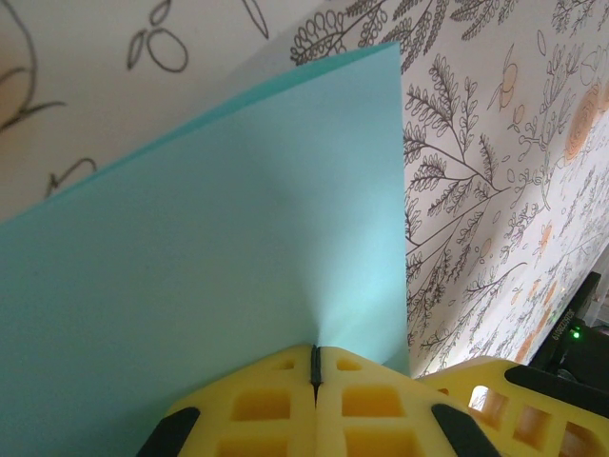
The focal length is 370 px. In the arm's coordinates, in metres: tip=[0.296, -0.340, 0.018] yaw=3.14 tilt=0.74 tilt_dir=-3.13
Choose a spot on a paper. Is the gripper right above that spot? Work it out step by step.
Paper: pixel (239, 238)
Going straight down, the gripper lands at: (309, 360)
Error right in the picture ≈ -0.018 m
Error up in the picture ≈ 0.042 m
Picture right, in the arm's axes = (cos(yaw), sin(yaw)) = (cos(3.14), sin(3.14)) = (-1.000, 0.002)
Picture up, in the arm's axes = (-sin(yaw), cos(yaw)) = (-0.002, -1.000)
Move = error right × picture right + error up × picture up = -0.018 × (-1.000, 0.002) + 0.042 × (-0.002, -1.000) = (0.018, -0.042) m
Target = tip + move = (0.296, -0.340) + (0.018, -0.042) = (0.314, -0.382) m
Distance to move = √(0.018² + (-0.042)²) = 0.046 m
Lined up (within 0.02 m)? 0.046 ≥ 0.02, so no
